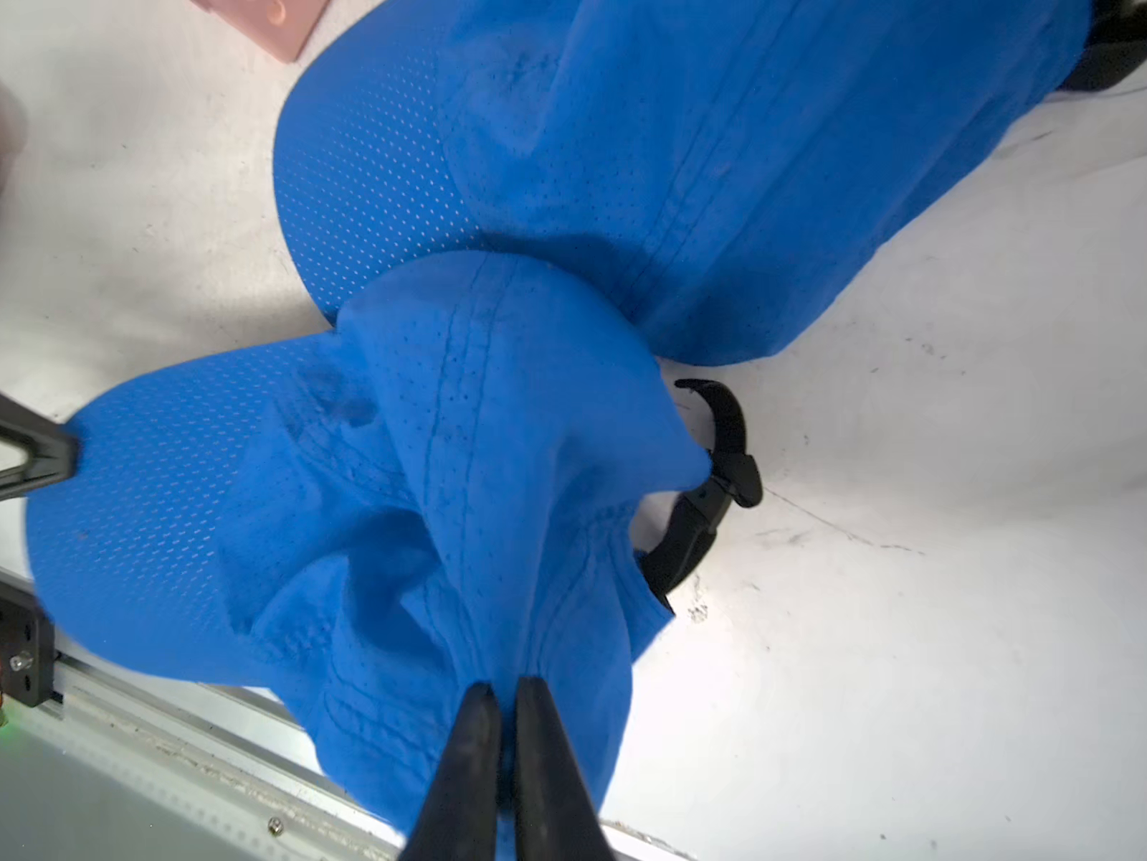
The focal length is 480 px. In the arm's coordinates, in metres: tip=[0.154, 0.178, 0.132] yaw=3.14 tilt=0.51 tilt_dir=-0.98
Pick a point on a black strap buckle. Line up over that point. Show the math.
Black strap buckle: at (733, 486)
Where the gripper would land: (591, 542)
Offset right in the picture ≈ 0.055 m
Offset up in the picture ≈ 0.028 m
Picture right, in the arm's axes = (cos(yaw), sin(yaw)) = (cos(3.14), sin(3.14)) = (-1.000, 0.002)
Picture up, in the arm's axes = (-sin(yaw), cos(yaw)) = (-0.002, -1.000)
Move = offset right * picture right + offset up * picture up = 0.055 * (-1.000, 0.002) + 0.028 * (-0.002, -1.000) = (-0.055, -0.028) m
New position = tip + move = (0.154, 0.178) + (-0.055, -0.028) = (0.099, 0.150) m
Length of the move = sqrt((-0.055)^2 + (-0.028)^2) = 0.062 m
Lined up before the move (within 0.02 m)? 0.062 >= 0.02, so no
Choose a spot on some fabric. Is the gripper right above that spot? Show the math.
Fabric: at (340, 515)
Where the gripper would land: (591, 542)
Offset right in the picture ≈ -0.067 m
Offset up in the picture ≈ 0.023 m
Picture right, in the arm's axes = (cos(yaw), sin(yaw)) = (cos(3.14), sin(3.14)) = (-1.000, 0.002)
Picture up, in the arm's axes = (-sin(yaw), cos(yaw)) = (-0.002, -1.000)
Move = offset right * picture right + offset up * picture up = -0.067 * (-1.000, 0.002) + 0.023 * (-0.002, -1.000) = (0.067, -0.023) m
New position = tip + move = (0.154, 0.178) + (0.067, -0.023) = (0.221, 0.155) m
Length of the move = sqrt(0.067^2 + (-0.023)^2) = 0.071 m
Lined up (within 0.02 m)? 0.071 >= 0.02, so no
